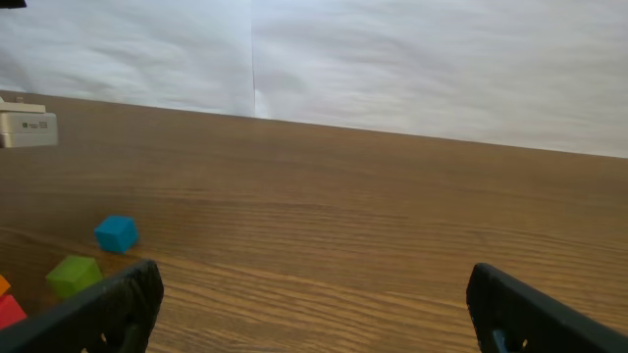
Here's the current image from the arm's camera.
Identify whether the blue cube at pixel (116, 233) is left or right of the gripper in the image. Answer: left
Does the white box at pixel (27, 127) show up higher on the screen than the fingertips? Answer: yes
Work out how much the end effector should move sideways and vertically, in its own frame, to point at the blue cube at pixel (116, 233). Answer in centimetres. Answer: 20.0 left / 12.6 down
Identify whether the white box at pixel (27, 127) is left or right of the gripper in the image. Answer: left
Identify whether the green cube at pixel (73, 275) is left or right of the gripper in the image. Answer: left
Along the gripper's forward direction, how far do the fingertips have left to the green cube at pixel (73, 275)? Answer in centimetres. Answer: 12.3
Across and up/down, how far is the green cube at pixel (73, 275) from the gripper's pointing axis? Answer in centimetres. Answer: 20.6 left / 12.6 down
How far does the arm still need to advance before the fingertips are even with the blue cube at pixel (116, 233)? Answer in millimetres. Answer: 179
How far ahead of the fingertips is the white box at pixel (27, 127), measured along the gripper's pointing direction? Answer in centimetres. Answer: 13.2
